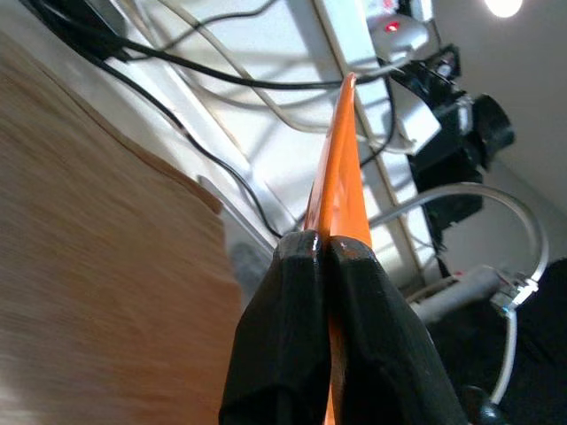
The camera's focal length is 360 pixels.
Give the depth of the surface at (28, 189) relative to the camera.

From where the picture was taken, the surface at (28, 189) is about 0.159 metres away.

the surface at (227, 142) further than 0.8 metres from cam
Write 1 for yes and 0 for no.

0

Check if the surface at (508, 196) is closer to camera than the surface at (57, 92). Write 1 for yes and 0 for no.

0

